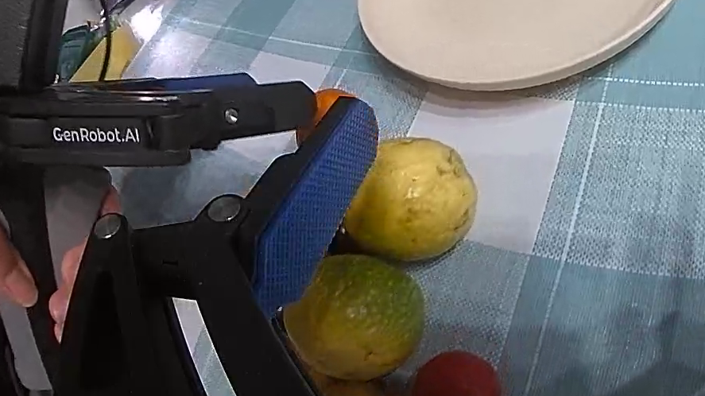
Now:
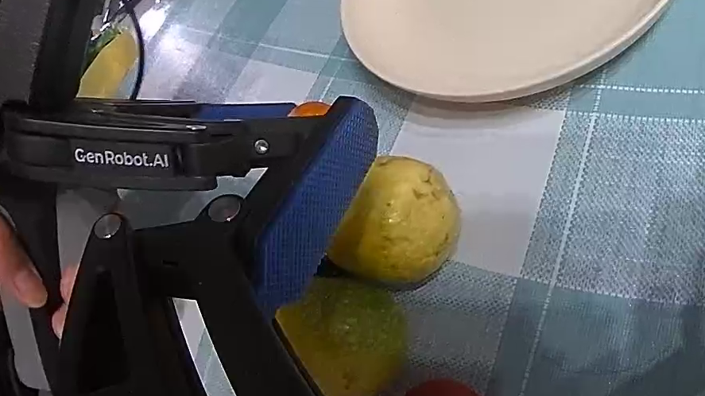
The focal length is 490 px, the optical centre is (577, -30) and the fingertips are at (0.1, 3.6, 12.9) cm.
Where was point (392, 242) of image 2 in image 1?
[415, 215]
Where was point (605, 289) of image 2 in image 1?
[613, 265]
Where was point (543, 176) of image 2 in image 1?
[553, 159]
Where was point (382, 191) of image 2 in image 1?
[405, 169]
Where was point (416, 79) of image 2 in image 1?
[432, 67]
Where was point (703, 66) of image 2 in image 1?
[702, 61]
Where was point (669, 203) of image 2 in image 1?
[672, 185]
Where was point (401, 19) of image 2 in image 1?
[417, 13]
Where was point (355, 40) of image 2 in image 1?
[372, 31]
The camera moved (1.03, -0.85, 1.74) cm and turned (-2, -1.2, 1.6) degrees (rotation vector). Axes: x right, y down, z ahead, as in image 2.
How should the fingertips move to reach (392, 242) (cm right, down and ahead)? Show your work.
Match in image 1: (415, 215)
Lens distortion: too large to triangulate
Depth by eye: about 13.7 cm
Right of the camera: about -6.2 cm
Down from the camera: about 9.1 cm
From the fingertips = (right, down, depth) - fingertips = (-6.2, 9.1, 13.7) - (0.1, 3.6, 12.9) = (-6.3, 5.5, 0.8) cm
If I closed now, would that point be between the fingertips? no
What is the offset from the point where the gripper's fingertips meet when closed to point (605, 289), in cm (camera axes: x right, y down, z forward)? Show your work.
Match in image 1: (613, 265)
Lens distortion: too large to triangulate
Depth by eye: about 14.6 cm
Right of the camera: about 1.0 cm
Down from the camera: about 11.3 cm
From the fingertips = (right, down, depth) - fingertips = (1.0, 11.3, 14.6) - (0.1, 3.6, 12.9) = (0.9, 7.7, 1.7) cm
If I closed now, would that point be between the fingertips? no
